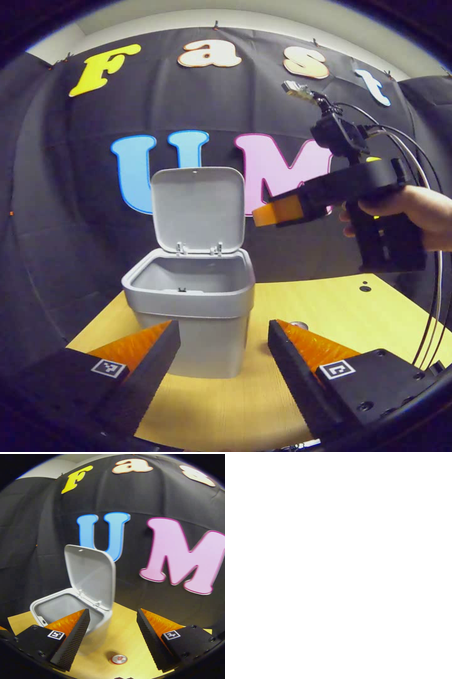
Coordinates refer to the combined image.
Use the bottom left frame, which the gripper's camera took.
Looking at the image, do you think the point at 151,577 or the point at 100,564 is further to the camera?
the point at 151,577

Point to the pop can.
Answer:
[119,659]

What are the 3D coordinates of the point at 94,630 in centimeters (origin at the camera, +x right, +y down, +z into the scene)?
(-4.6, 18.6, 20.5)

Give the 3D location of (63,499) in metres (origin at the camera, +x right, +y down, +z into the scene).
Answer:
(-0.315, -0.498, 0.444)

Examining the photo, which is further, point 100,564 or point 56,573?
point 56,573

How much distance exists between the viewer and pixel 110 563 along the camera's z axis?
0.653ft

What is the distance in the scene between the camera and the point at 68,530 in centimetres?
54.6

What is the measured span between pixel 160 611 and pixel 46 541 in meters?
0.947

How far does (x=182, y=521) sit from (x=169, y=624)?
399 mm

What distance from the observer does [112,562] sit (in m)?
0.197

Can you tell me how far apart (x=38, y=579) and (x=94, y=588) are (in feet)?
2.994

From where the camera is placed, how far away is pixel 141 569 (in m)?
0.455

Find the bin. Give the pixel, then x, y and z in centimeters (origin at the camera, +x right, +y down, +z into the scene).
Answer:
[60,607], at (-21.9, 19.2, 34.3)

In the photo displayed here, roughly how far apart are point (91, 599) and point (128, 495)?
1.721 ft

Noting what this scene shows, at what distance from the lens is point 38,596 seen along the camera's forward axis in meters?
0.951

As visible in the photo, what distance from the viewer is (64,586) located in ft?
2.567

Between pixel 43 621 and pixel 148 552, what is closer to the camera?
pixel 43 621

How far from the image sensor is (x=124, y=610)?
62.5cm

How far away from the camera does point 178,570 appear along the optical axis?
0.355m
